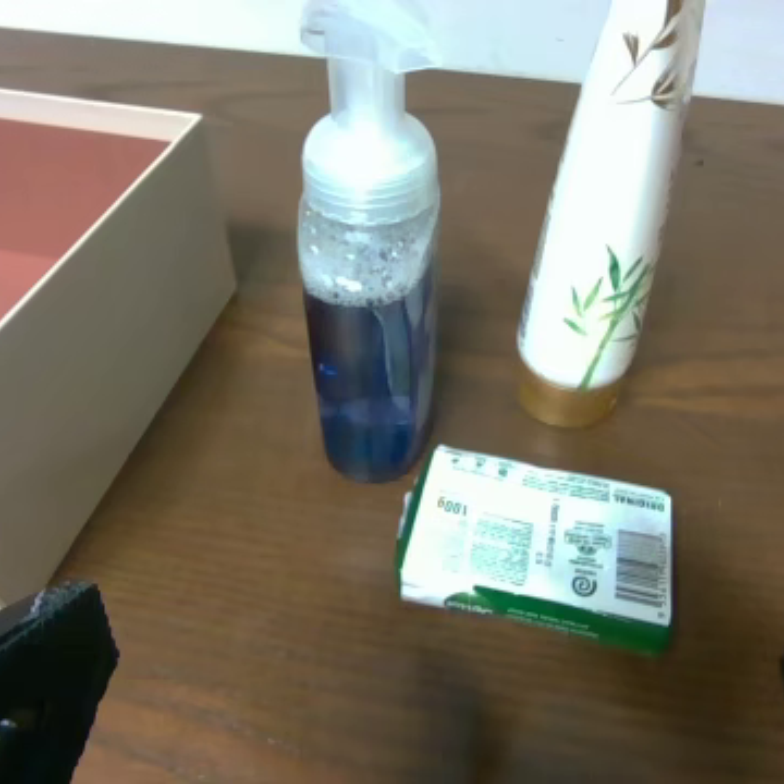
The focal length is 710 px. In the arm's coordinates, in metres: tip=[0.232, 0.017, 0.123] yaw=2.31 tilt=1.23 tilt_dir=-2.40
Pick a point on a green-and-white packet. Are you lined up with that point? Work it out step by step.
Green-and-white packet: pixel (536, 545)
Where the gripper would land, going straight down: below the image
Gap right in the image ≈ 0.033 m
Gap up in the image ≈ 0.089 m
Image right, in the arm's axes = (cos(yaw), sin(yaw)) = (cos(2.31), sin(2.31)) = (-0.674, 0.739)
Image up, in the arm's axes = (-sin(yaw), cos(yaw)) = (-0.739, -0.674)
Move = gap right · image right + gap up · image up = 0.033 · (-0.674, 0.739) + 0.089 · (-0.739, -0.674) = (-0.088, -0.036) m
Goal = tip + move = (0.232, 0.017) + (-0.088, -0.036) = (0.144, -0.019) m
Distance to move = √((-0.088)² + (-0.036)²) = 0.095 m
Lined up (within 0.02 m)? 0.095 ≥ 0.02, so no
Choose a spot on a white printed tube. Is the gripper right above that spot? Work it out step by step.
White printed tube: pixel (608, 203)
Where the gripper would land, going straight down: below the image
Gap right in the image ≈ 0.056 m
Gap up in the image ≈ 0.165 m
Image right, in the arm's axes = (cos(yaw), sin(yaw)) = (cos(2.31), sin(2.31)) = (-0.674, 0.739)
Image up, in the arm's axes = (-sin(yaw), cos(yaw)) = (-0.739, -0.674)
Move = gap right · image right + gap up · image up = 0.056 · (-0.674, 0.739) + 0.165 · (-0.739, -0.674) = (-0.160, -0.070) m
Goal = tip + move = (0.232, 0.017) + (-0.160, -0.070) = (0.072, -0.053) m
Distance to move = √((-0.160)² + (-0.070)²) = 0.175 m
Lined up (within 0.02 m)? 0.175 ≥ 0.02, so no
